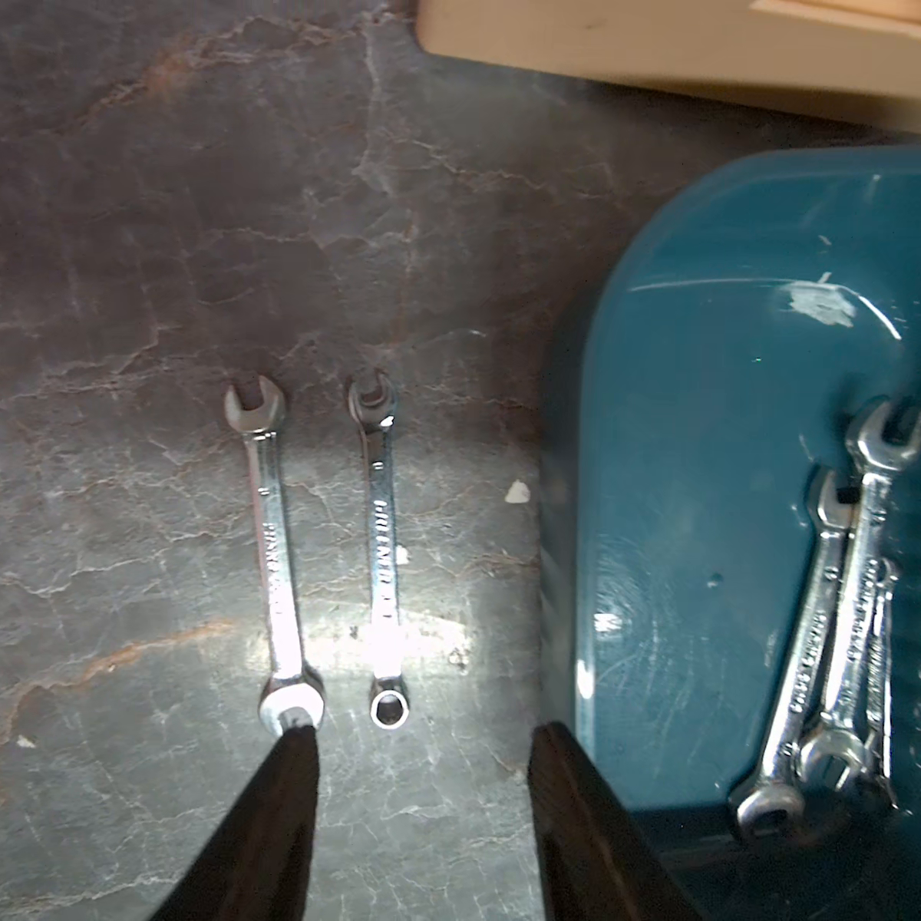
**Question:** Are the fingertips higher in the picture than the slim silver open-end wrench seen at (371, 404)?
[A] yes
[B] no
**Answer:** [B] no

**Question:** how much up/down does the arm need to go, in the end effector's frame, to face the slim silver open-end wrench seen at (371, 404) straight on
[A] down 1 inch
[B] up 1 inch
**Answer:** [B] up 1 inch

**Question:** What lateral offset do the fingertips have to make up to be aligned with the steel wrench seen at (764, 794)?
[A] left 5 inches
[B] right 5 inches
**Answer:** [B] right 5 inches

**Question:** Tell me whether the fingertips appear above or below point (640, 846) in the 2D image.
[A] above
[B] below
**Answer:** [A] above

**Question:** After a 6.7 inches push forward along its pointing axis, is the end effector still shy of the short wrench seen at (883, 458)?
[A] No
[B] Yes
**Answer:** [A] No

